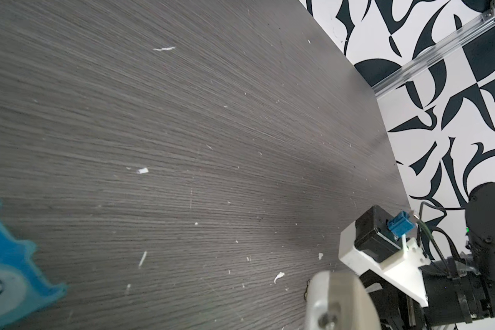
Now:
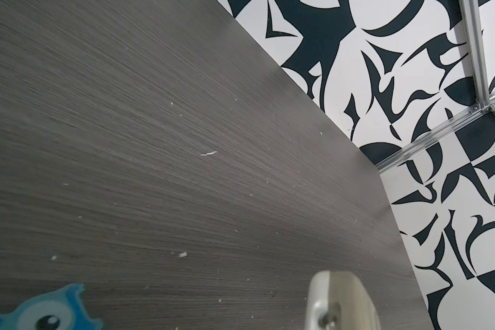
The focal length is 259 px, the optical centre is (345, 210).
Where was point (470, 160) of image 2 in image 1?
[476, 81]
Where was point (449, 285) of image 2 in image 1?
[443, 214]
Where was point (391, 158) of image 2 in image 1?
[390, 79]
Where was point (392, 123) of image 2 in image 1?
[392, 34]
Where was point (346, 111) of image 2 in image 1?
[339, 16]
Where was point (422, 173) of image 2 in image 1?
[422, 97]
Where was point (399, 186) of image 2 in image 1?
[397, 112]
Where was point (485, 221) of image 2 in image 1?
[485, 149]
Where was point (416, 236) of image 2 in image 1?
[412, 166]
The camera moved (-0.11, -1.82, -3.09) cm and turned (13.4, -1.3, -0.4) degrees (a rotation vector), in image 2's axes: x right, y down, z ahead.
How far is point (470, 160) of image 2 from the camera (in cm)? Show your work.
Match in image 1: (476, 81)
Lens distortion: small, but non-square pixels can throw off triangulation
Depth ~ 87.1 cm
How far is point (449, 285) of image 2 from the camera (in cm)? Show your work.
Match in image 1: (443, 214)
Lens distortion: small
Corrected for the turn = (443, 214) rotated by (-13.4, 1.3, 0.4) degrees = (453, 277)
Parallax in y = 277 - 285 = -8 px, too small to triangulate
Depth ~ 79.7 cm
